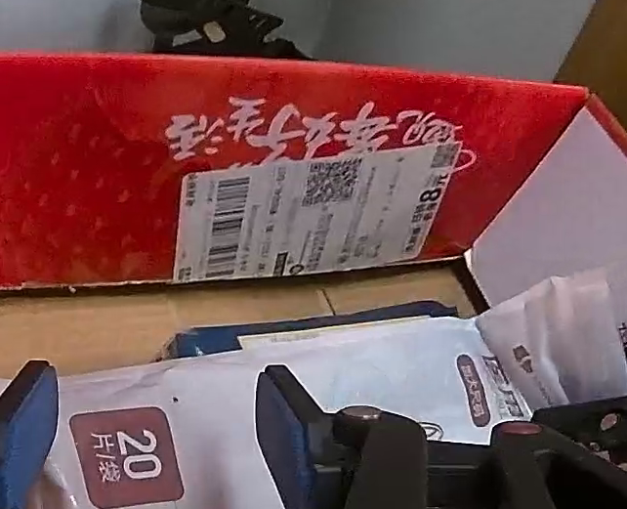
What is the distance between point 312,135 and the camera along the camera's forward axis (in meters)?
0.286

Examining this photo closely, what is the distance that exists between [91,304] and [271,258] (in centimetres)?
8.3

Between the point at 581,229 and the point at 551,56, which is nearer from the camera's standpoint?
the point at 581,229

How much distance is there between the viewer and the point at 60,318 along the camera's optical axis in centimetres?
29.6

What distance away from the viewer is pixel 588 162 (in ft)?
1.111

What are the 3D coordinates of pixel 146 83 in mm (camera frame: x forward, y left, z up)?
(239, 56, 58)

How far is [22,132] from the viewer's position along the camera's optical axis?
23.2 cm

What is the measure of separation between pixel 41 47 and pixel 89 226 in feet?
1.586

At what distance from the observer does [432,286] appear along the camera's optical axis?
38.6cm

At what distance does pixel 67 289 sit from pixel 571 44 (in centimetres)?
65.0

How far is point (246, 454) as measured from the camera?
21.1 centimetres

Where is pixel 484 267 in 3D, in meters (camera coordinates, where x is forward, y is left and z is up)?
(0.373, -0.089, -0.007)

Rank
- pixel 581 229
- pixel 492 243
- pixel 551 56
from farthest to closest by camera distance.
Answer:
1. pixel 551 56
2. pixel 492 243
3. pixel 581 229

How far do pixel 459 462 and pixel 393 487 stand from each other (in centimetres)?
2.0

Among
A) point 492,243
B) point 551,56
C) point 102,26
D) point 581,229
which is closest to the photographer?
point 581,229

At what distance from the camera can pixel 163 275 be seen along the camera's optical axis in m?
0.312

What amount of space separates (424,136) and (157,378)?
0.529ft

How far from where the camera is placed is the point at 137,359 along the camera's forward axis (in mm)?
300

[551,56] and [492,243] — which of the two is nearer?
[492,243]

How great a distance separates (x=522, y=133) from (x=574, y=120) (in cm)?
3.4

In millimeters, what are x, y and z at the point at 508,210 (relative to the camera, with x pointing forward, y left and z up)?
(369, -102, 21)

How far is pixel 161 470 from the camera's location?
19.7 cm
